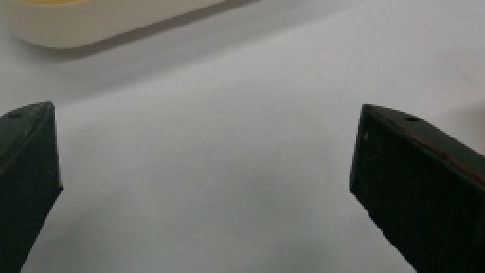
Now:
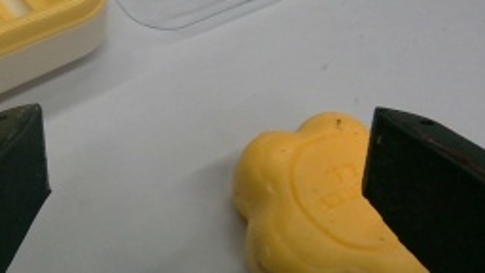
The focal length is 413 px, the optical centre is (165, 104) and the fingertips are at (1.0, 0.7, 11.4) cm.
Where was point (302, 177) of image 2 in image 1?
out of view
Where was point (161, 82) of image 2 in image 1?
[386, 16]
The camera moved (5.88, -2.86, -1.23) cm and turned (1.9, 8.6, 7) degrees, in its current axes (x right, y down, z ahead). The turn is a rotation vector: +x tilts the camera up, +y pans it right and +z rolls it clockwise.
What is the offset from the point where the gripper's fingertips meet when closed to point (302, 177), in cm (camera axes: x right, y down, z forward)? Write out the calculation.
In image 1: out of view, so can't triangulate
Estimated depth ≈ 12.4 cm
Right of the camera = (x - centre x) × depth / focal length = (302 - 165) × 12.4 / 413 = 4.1 cm
Down from the camera = (y - centre y) × depth / focal length = (177 - 104) × 12.4 / 413 = 2.2 cm
Offset = (right, down, depth) - fingertips = (4.1, 2.2, 12.4) - (1.0, 0.7, 11.4) = (3.1, 1.5, 1.0) cm
Would the fingertips close on that exact spot? maybe
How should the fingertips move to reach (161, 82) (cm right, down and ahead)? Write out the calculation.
In image 1: (386, 16)
Lens distortion: small
Corrected for the turn = (386, 16) rotated by (-1.9, -8.6, -7) degrees = (300, 14)
Disparity in x = 300 - 161 = 139 px
Pixels from centre = 300 - 165 = 135 px
Depth = (focal length × move right - pixels from centre × move ahead) / disparity = (413 × 5.88 - 135 × (-1.23)) / 139 = (2428.44 - (-166.05)) / 139 = 2594.49 / 139 = 18.7 cm
Right of the camera = (x - centre x) × depth / focal length = (161 - 165) × 18.7 / 413 = -0.2 cm
Down from the camera = (y - centre y) × depth / focal length = (82 - 104) × 18.7 / 413 = -1.0 cm
Offset = (right, down, depth) - fingertips = (-0.2, -1.0, 18.7) - (1.0, 0.7, 11.4) = (-1.2, -1.7, 7.3) cm
Would the fingertips close on that exact spot? no
